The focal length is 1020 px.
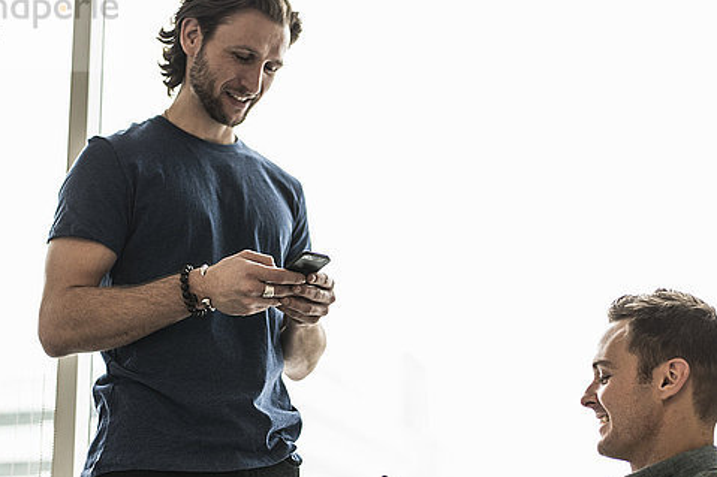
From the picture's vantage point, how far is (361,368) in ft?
7.82

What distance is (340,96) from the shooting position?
8.42 ft

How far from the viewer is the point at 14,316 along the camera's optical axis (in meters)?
2.31

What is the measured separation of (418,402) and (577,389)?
36cm

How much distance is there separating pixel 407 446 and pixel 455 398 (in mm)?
155

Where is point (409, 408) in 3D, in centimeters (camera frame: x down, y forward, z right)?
(39, 235, 12)

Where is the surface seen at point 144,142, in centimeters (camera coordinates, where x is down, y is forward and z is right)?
(-17, 182, -38)

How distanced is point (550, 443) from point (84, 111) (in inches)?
52.1

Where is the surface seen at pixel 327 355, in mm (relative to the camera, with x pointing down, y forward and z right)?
(274, 2389, -74)

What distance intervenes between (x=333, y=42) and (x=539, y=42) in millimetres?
519

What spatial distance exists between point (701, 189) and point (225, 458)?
1.39 metres

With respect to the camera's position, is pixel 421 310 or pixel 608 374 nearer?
pixel 608 374

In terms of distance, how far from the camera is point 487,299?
240 cm

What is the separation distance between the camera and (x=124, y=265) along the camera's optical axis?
5.72ft

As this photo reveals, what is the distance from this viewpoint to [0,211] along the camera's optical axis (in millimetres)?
2376

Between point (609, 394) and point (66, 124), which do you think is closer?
point (609, 394)

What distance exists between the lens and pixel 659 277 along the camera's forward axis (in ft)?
7.79

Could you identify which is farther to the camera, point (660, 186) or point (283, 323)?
point (660, 186)

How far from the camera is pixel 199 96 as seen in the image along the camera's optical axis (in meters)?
1.93

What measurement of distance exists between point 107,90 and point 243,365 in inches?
40.9

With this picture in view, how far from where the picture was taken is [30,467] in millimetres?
2230
